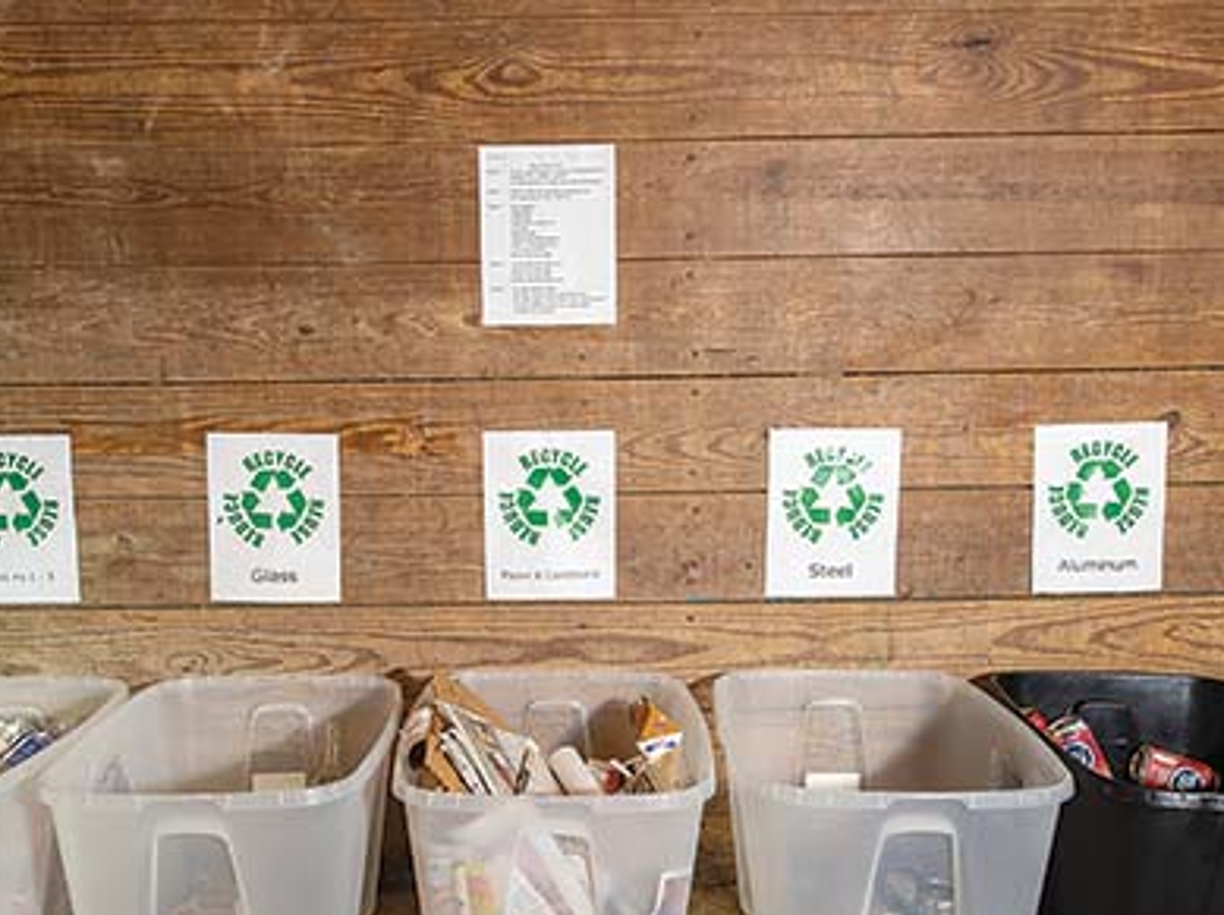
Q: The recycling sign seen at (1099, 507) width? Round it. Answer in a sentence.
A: The recycling sign seen at (1099, 507) is approximately 21 cm in width.
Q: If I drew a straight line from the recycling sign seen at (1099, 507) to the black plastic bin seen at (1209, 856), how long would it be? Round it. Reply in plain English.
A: Straight-line distance, the recycling sign seen at (1099, 507) to the black plastic bin seen at (1209, 856): 67 cm.
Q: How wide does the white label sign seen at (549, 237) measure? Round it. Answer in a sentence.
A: From the image, the width of the white label sign seen at (549, 237) is estimated at 21 cm.
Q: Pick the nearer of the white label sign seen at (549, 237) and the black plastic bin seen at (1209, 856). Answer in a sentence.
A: Comparing the white label sign seen at (549, 237) and the black plastic bin seen at (1209, 856), the smaller distance from the camera belongs to the black plastic bin.
